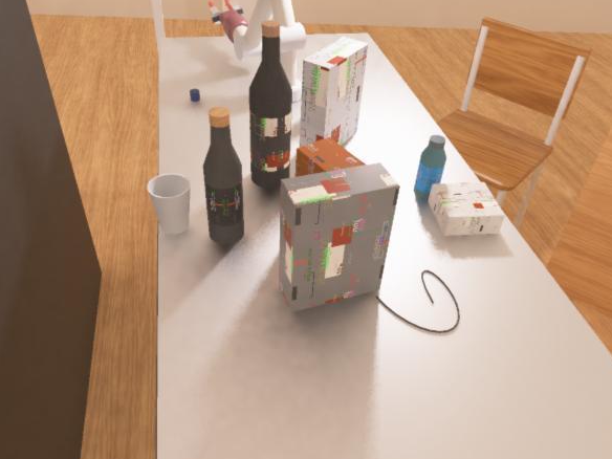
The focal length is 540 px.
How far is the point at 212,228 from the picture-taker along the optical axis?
893 mm

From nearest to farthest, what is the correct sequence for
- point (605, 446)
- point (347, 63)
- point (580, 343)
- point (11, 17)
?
point (605, 446)
point (580, 343)
point (347, 63)
point (11, 17)

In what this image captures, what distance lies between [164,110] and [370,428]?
87.3 centimetres

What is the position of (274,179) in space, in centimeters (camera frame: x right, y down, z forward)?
(-6.0, -9.4, 101.8)

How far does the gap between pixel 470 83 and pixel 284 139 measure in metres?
1.505

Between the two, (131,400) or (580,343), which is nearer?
(580,343)

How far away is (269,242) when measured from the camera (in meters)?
0.913

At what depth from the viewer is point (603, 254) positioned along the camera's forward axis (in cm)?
193.5

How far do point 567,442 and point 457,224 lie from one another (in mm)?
389

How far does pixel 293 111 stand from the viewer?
1.265m

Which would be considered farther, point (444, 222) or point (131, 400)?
point (131, 400)

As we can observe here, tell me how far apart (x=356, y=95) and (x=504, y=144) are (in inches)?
46.81

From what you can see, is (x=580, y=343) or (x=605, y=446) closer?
(x=605, y=446)

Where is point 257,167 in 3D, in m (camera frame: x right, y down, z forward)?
(-0.091, -0.117, 1.007)

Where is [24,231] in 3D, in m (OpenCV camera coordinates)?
(-0.652, 0.003, 1.260)

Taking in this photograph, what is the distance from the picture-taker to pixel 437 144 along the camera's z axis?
959 mm

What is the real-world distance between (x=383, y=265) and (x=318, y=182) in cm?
18.2

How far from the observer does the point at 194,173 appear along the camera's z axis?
1.056 meters

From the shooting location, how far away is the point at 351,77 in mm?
1071

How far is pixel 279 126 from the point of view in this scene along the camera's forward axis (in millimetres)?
946

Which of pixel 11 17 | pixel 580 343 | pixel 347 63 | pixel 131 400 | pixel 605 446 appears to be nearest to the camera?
pixel 605 446

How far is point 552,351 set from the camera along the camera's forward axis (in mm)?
765

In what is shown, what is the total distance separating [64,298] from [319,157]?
106.0 centimetres
